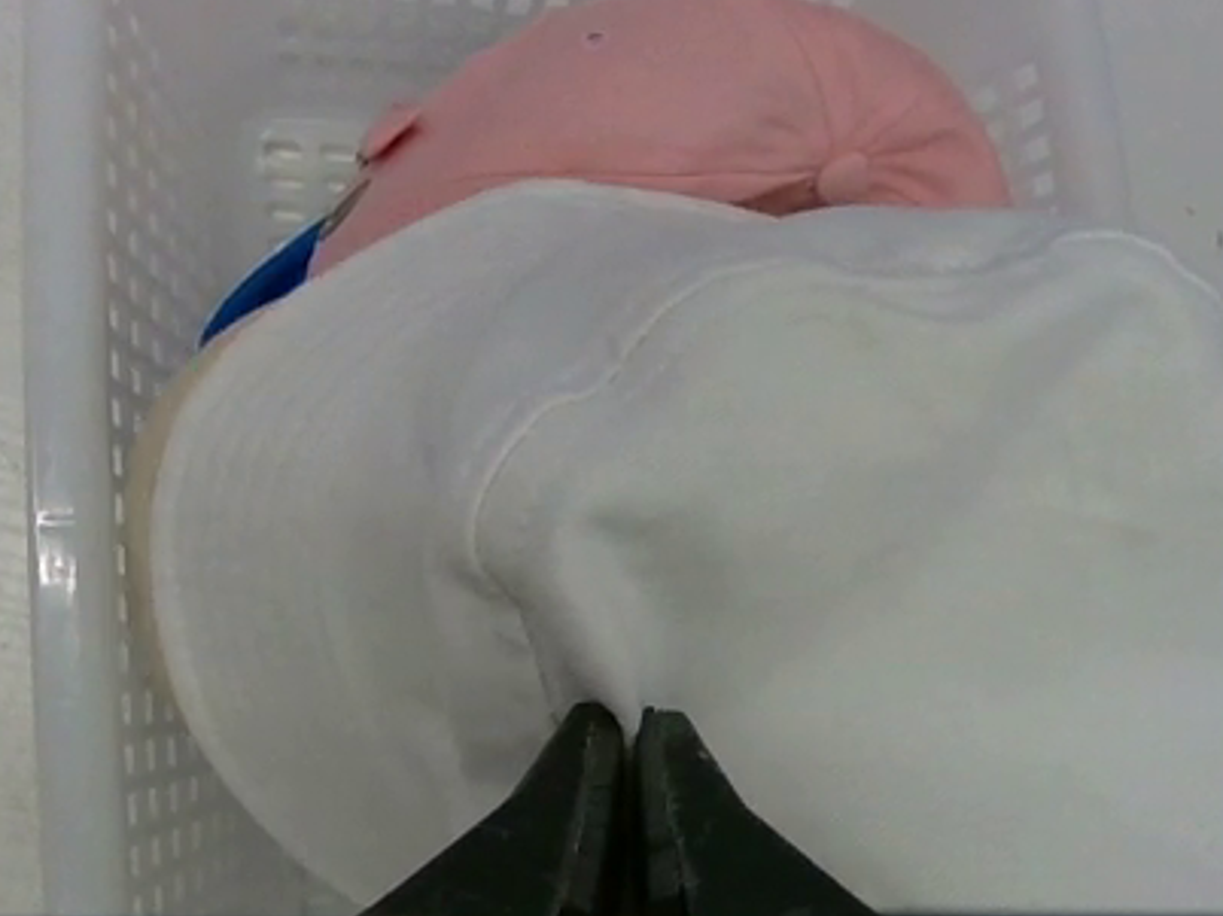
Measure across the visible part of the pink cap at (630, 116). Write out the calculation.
Actual span ≈ 14.6 cm
Opposite edges: (367, 142), (954, 86)
Span in the image = √((954 − 367)² + (142 − 86)²) = 590 px
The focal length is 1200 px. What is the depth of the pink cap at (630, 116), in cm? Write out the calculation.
Depth = focal length × actual span ÷ span in the image = 1200 × 14.6 ÷ 590 = 29.7 cm
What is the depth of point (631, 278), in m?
0.165
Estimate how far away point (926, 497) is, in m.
0.154
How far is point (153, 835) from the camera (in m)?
0.248
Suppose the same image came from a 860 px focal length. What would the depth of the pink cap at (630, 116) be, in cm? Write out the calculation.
Depth = focal length × actual span ÷ span in the image = 860 × 14.6 ÷ 590 = 21.3 cm
